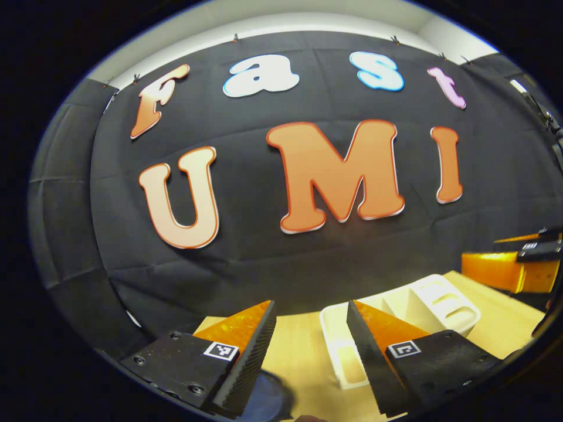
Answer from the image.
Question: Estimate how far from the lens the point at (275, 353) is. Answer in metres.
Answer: 0.424 m

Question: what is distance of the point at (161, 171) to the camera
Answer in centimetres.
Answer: 48.8 cm

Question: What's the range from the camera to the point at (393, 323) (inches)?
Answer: 3.1 in

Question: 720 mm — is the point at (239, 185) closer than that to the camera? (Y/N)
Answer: Y

